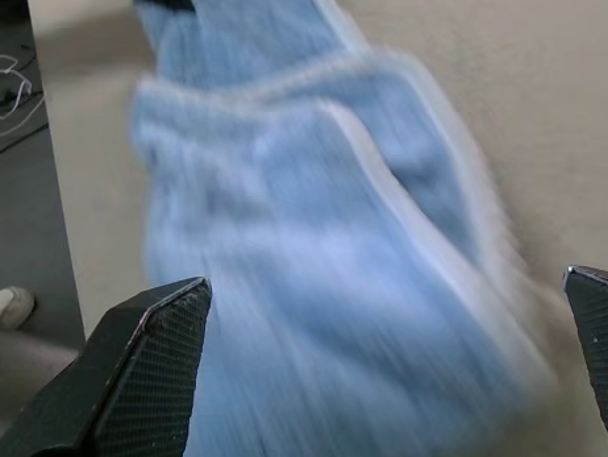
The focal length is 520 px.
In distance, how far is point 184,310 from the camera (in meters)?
0.090

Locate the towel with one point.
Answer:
(323, 312)

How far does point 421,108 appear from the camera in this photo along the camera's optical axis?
21.5cm

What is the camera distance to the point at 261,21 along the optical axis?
11.42 inches

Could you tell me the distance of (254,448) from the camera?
0.432 ft

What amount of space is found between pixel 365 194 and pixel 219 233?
0.184 feet

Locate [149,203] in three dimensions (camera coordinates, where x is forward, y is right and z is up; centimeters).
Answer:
(22.4, -6.5, 1.0)

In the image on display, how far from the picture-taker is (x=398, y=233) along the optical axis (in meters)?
0.164

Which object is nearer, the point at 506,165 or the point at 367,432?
the point at 367,432

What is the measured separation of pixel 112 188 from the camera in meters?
0.240

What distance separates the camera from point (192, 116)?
24.2 centimetres

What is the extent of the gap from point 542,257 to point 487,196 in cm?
2.9

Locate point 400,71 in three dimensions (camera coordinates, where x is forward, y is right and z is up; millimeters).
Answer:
(232, 43, 70)

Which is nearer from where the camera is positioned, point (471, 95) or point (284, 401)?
point (284, 401)

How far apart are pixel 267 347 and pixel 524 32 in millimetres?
247

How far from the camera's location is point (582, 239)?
0.181 metres

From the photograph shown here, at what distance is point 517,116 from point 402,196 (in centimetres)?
9.9

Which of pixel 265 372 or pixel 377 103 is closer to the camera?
pixel 265 372
